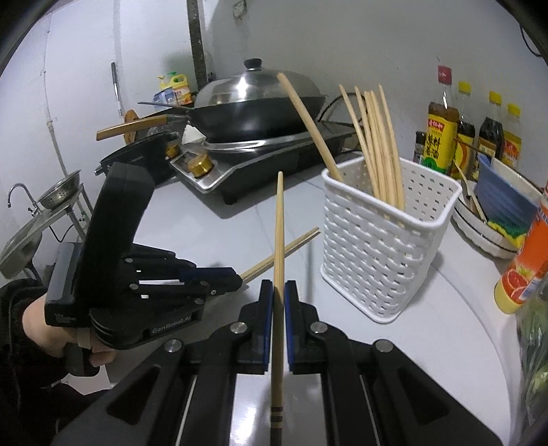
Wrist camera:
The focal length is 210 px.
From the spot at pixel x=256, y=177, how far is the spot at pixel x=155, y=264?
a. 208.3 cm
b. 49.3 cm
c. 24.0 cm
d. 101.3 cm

c

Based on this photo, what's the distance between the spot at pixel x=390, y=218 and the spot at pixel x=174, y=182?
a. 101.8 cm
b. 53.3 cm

b

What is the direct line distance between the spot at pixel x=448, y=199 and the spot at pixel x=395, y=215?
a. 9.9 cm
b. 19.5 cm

a

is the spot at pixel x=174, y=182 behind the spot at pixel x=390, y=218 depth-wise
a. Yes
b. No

a

